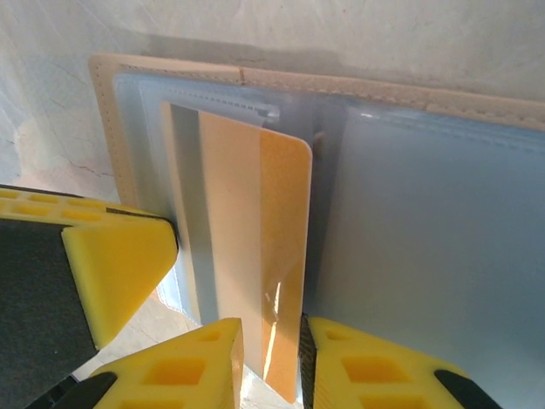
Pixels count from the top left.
- The spot at pixel (401, 378) — depth?
A: 0.022 m
B: 0.063 m
C: 0.037 m
D: 0.106 m
- B
- The spot at pixel (105, 239) — depth?
A: 0.090 m
B: 0.173 m
- A
- The orange-tan credit card at (253, 205) — depth?
A: 0.089 m
B: 0.047 m
C: 0.013 m
D: 0.025 m
- A
- The card holder at (429, 222) — depth?
A: 0.035 m
B: 0.025 m
C: 0.071 m
D: 0.050 m
- C
- The spot at pixel (196, 228) — depth?
A: 0.110 m
B: 0.231 m
- A
- The spot at pixel (224, 270) — depth?
A: 0.108 m
B: 0.219 m
- A
